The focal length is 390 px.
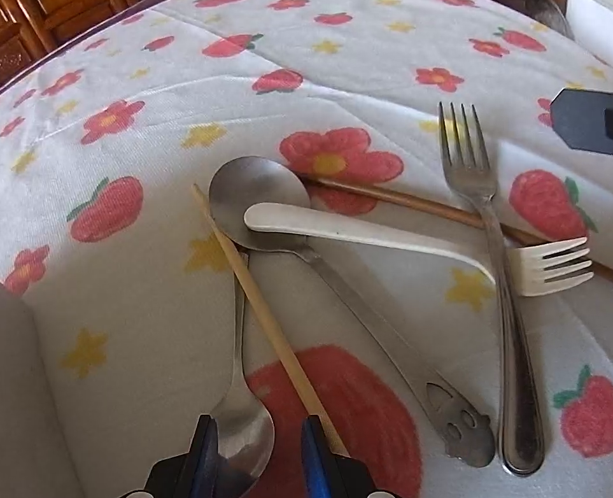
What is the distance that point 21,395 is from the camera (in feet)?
0.37

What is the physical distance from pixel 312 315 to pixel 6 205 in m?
0.24

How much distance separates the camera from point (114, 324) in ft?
0.51

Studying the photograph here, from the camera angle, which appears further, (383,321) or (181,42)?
(181,42)

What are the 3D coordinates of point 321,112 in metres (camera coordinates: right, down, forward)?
(0.011, -0.083, 0.228)

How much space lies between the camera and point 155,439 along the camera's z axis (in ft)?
0.41

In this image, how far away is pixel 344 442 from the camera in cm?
11.9

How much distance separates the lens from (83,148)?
0.813ft

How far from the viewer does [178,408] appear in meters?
0.13

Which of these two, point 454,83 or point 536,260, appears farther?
point 454,83

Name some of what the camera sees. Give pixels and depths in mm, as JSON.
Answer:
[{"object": "large metal spoon", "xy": [260, 197], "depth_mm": 172}, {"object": "small metal spoon", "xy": [238, 384], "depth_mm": 134}, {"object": "white fork", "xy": [553, 267], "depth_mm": 142}, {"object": "dark chopstick", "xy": [419, 206], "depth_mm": 175}, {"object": "metal fork", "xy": [470, 152], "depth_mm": 195}, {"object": "light chopstick", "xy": [260, 305], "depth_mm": 151}]

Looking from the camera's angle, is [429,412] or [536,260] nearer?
[429,412]

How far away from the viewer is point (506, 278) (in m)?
0.15

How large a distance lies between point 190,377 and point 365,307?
0.07 meters

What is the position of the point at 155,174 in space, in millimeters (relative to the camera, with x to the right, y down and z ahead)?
(-85, -46, 212)

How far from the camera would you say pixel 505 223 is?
0.551ft

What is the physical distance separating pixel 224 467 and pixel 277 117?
0.19m

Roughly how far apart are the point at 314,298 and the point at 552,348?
10.0cm
